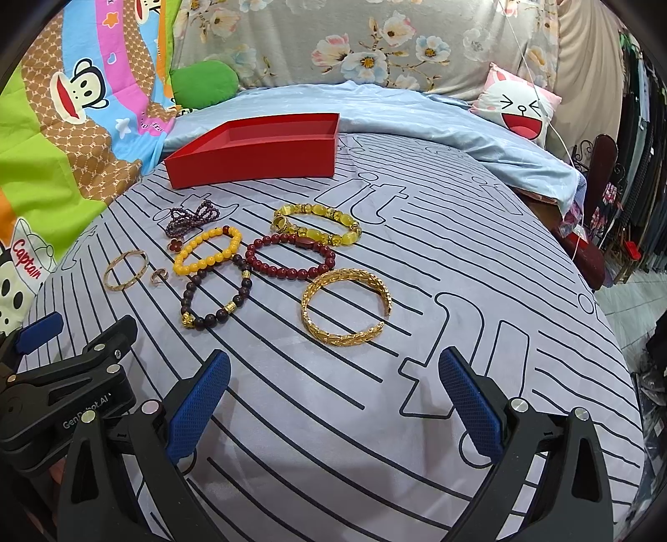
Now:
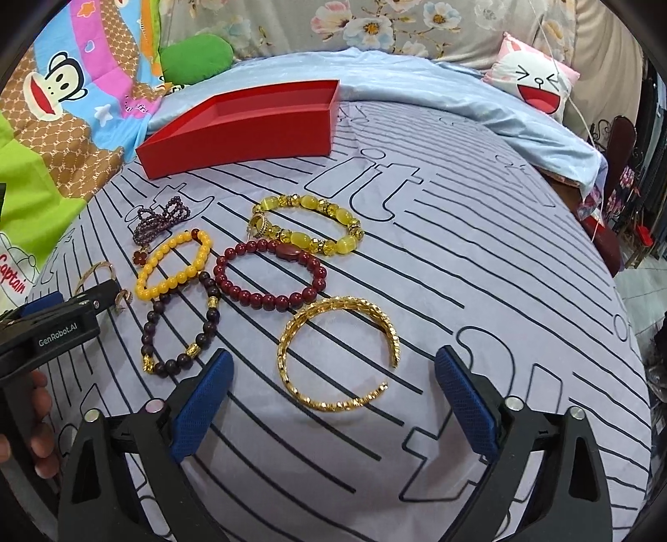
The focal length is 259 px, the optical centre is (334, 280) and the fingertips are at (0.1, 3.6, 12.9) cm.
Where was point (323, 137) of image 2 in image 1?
[328, 162]
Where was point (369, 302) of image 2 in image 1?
[368, 274]
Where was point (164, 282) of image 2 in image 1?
[202, 261]
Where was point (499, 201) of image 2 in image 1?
[471, 211]
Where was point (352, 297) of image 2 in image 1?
[355, 270]
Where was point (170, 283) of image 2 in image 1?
[208, 261]
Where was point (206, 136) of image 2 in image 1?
[227, 155]
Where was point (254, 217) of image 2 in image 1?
[275, 219]
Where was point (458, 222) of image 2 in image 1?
[436, 225]
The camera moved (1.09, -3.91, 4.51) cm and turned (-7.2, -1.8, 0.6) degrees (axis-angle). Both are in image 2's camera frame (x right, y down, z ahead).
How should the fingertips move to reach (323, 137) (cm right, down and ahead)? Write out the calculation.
Same point in image 1: (328, 162)
Lens distortion: too large to triangulate
Depth by eye ≈ 22.5 cm
Right of the camera ≈ -1.1 cm
Down from the camera ≈ -14.0 cm
Offset = (right, down, depth) - fingertips = (-1.1, -14.0, 22.5) - (0.1, 3.6, 12.9) = (-1.2, -17.6, 9.6) cm
Would closing now pinch that exact spot? no
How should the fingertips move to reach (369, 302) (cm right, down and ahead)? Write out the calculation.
Same point in image 1: (368, 274)
Lens distortion: small
Without the rotation = (368, 274) rotated by (7.2, 1.8, -0.6) degrees = (377, 241)
Disparity in y = 241 - 302 = -61 px
Pixels from centre = 241 - 280 = -39 px
Depth = (focal length · move down - pixels from centre · move ahead) / disparity = (259 · (-3.91) - (-39) · 4.51) / (-61) = (-1012.69 - (-175.89)) / (-61) = -836.8 / (-61) = 13.7 cm
Right of the camera = (x - centre x) · depth / focal length = (369 - 334) · 13.7 / 259 = 1.9 cm
Down from the camera = (y - centre y) · depth / focal length = (302 - 280) · 13.7 / 259 = 1.2 cm
Offset = (right, down, depth) - fingertips = (1.9, 1.2, 13.7) - (0.1, 3.6, 12.9) = (1.8, -2.4, 0.8) cm
Would closing now pinch that exact spot? no
